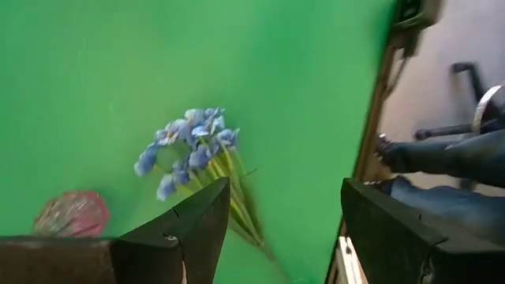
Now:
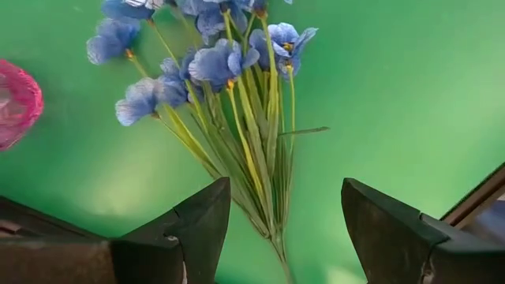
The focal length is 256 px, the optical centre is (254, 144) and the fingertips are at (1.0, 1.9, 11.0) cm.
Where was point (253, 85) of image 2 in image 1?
[220, 160]
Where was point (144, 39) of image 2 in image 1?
[159, 157]
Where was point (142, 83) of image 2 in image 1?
[165, 177]
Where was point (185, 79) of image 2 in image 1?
[186, 168]
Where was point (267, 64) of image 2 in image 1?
[222, 149]
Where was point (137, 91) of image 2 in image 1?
[164, 181]
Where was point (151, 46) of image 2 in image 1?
[164, 160]
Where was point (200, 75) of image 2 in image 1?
[194, 164]
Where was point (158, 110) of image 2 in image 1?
[176, 187]
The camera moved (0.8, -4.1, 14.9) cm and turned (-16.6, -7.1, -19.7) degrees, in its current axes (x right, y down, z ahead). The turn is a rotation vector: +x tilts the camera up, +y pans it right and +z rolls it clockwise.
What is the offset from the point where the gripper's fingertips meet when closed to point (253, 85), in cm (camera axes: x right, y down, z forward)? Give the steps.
In image 1: (220, 160)
Lens distortion: small
Corrected for the turn = (220, 160) rotated by (16.6, 7.1, 19.7) degrees = (260, 79)
Shift in x = 260 - 253 = 7 px, too small to triangulate
Depth ≈ 14.6 cm
Right of the camera = (x - centre x) × depth / focal length = (253 - 254) × 14.6 / 256 = -0.1 cm
Down from the camera = (y - centre y) × depth / focal length = (85 - 144) × 14.6 / 256 = -3.4 cm
Offset = (right, down, depth) - fingertips = (-0.1, -3.4, 14.6) - (1.0, 1.9, 11.0) = (-1.1, -5.3, 3.6) cm
Would closing now pinch that exact spot? no
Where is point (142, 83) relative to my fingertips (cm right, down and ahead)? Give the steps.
In image 1: (165, 177)
Lens distortion: small
Corrected for the turn = (165, 177) rotated by (16.6, 7.1, 19.7) degrees = (204, 77)
Shift in x = 204 - 142 = 62 px
Pixels from centre = 204 - 254 = -50 px
Depth = (focal length × move right - pixels from centre × move ahead) / shift = (256 × 0.8 - (-50) × 14.9) / 62 = (204.8 - (-745)) / 62 = 949.8 / 62 = 15.3 cm
Right of the camera = (x - centre x) × depth / focal length = (142 - 254) × 15.3 / 256 = -6.7 cm
Down from the camera = (y - centre y) × depth / focal length = (83 - 144) × 15.3 / 256 = -3.6 cm
Offset = (right, down, depth) - fingertips = (-6.7, -3.6, 15.3) - (1.0, 1.9, 11.0) = (-7.7, -5.5, 4.3) cm
Would closing now pinch that exact spot? no
